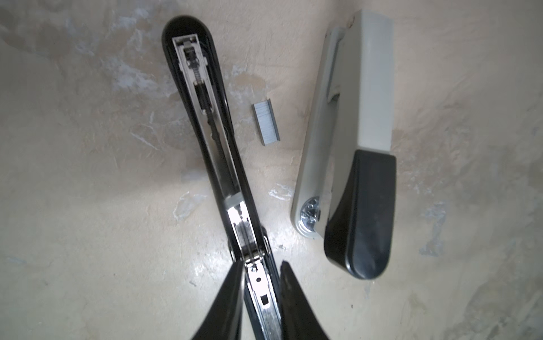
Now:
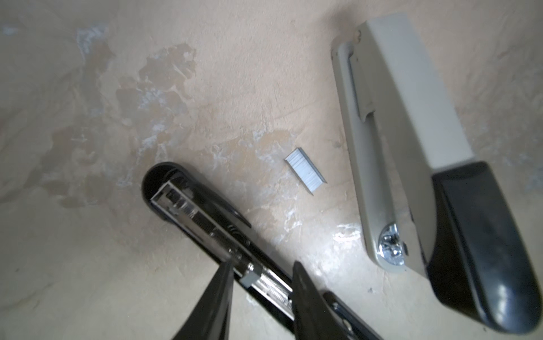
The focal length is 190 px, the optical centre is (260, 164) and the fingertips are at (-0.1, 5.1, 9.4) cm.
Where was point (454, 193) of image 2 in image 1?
[365, 165]
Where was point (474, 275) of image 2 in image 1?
[353, 229]
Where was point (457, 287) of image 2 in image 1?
[338, 237]
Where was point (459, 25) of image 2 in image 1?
[429, 65]
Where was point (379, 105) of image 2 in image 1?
[343, 89]
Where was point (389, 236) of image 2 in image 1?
[312, 207]
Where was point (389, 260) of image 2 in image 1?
[304, 226]
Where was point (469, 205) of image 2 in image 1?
[370, 179]
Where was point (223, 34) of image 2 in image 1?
out of view
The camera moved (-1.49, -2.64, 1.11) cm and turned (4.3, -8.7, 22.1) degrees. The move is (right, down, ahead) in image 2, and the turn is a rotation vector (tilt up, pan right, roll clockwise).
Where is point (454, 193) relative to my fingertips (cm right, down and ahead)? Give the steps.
In image 1: (365, 165)
Lens distortion: small
Corrected for the turn = (365, 165) rotated by (-4.3, 8.7, -22.1) degrees = (400, 130)
Disparity in y = 130 − 193 = -63 px
Pixels from centre = 130 − 164 = -34 px
Depth = (focal length × move down − pixels from centre × move ahead) ÷ disparity = (190 × (-2.64) − (-34) × 1.11) ÷ (-63) = (-501.6 − (-37.74)) ÷ (-63) = -463.86 ÷ (-63) = 7.4 cm
Right of the camera = (x − centre x) × depth ÷ focal length = (454 − 260) × 7.4 ÷ 190 = 7.6 cm
Down from the camera = (y − centre y) × depth ÷ focal length = (193 − 164) × 7.4 ÷ 190 = 1.1 cm
From the fingertips = (right, down, depth) − fingertips = (7.6, 1.1, 7.4) − (-0.1, 5.1, 9.4) = (7.7, -4.0, -2.0) cm
Would the fingertips close on that exact spot? no
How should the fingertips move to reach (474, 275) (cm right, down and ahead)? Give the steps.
In image 1: (353, 229)
Lens distortion: small
Corrected for the turn = (353, 229) rotated by (-4.3, 8.7, -22.1) degrees = (418, 201)
Disparity in y = 201 − 275 = -74 px
Pixels from centre = 201 − 164 = 37 px
Depth = (focal length × move down − pixels from centre × move ahead) ÷ disparity = (190 × (-2.64) − 37 × 1.11) ÷ (-74) = (-501.6 − 41.07) ÷ (-74) = -542.67 ÷ (-74) = 7.3 cm
Right of the camera ≈ 8.3 cm
Down from the camera ≈ 4.0 cm
From the fingertips = (right, down, depth) − fingertips = (8.3, 4.0, 7.3) − (-0.1, 5.1, 9.4) = (8.4, -1.1, -2.1) cm
Would the fingertips close on that exact spot? no
